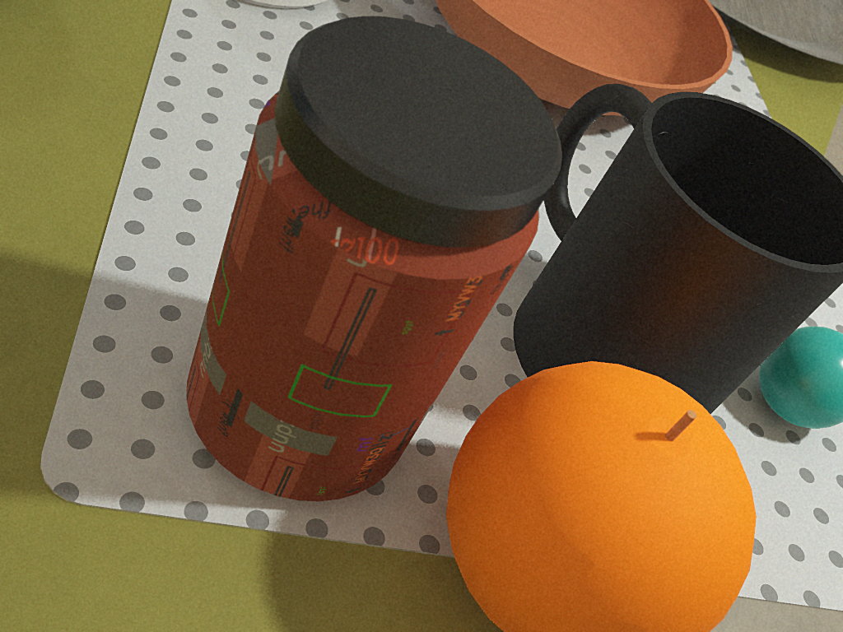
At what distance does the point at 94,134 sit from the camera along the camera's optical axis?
336mm

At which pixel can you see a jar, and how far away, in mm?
(364,251), 191 mm

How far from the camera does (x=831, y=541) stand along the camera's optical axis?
0.331 m

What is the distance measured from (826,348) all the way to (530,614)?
18.1 cm

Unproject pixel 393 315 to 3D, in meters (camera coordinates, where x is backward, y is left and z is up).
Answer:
(-0.202, 0.006, 0.000)

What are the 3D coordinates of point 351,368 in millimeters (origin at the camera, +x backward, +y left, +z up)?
(-216, 17, -12)

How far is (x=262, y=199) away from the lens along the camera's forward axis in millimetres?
200

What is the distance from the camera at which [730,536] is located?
0.222 meters

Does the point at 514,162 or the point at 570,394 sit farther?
the point at 570,394

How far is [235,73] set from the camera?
387mm

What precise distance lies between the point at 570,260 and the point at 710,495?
108mm

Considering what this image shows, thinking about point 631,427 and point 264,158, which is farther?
point 631,427

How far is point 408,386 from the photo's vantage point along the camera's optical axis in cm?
22.7

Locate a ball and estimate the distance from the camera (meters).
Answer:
(806,378), 0.340 meters

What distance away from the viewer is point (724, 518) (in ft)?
0.729

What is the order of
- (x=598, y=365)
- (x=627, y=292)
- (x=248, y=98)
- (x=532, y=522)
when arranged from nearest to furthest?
(x=532, y=522), (x=598, y=365), (x=627, y=292), (x=248, y=98)

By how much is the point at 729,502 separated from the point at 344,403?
0.321 ft

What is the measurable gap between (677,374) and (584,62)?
25.1 cm

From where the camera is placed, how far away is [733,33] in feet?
1.969
